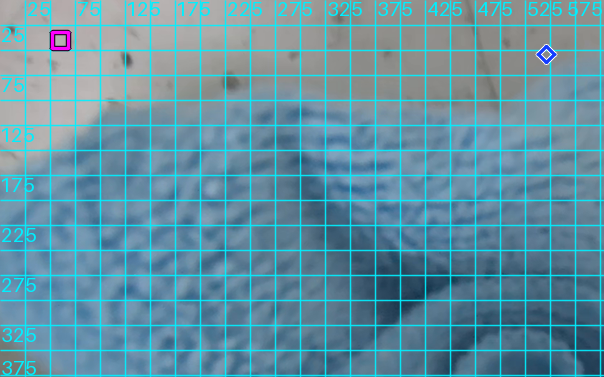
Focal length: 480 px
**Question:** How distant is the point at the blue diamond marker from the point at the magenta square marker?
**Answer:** 3.5 inches

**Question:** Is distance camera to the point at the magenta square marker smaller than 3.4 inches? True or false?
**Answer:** false

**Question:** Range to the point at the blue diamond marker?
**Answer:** Somewhere near 3.1 inches.

